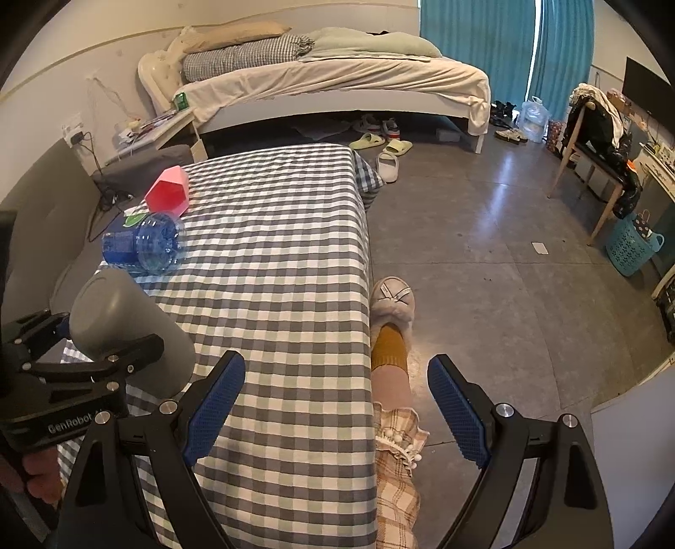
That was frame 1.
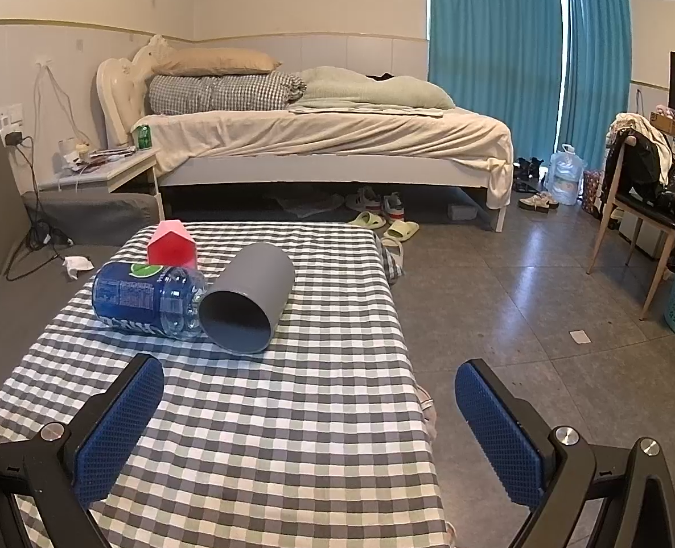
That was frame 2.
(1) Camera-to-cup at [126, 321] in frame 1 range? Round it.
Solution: Roughly 5 inches
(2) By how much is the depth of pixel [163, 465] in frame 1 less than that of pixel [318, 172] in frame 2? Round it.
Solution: 63 inches
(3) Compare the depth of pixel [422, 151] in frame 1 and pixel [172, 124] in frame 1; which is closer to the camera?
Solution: Pixel [172, 124] in frame 1
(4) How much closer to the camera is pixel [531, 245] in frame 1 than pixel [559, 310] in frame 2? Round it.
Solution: 12 inches
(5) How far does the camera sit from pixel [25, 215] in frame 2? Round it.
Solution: Roughly 32 inches
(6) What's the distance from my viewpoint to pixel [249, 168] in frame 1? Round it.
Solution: Roughly 15 inches
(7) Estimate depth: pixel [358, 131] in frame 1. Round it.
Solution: Roughly 63 inches
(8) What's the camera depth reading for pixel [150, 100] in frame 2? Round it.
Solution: Roughly 62 inches
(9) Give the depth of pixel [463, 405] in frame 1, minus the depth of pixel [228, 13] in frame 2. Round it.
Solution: -91 inches
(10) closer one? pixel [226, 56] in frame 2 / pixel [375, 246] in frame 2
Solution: Pixel [375, 246] in frame 2
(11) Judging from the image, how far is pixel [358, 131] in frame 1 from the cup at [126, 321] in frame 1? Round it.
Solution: Roughly 73 inches
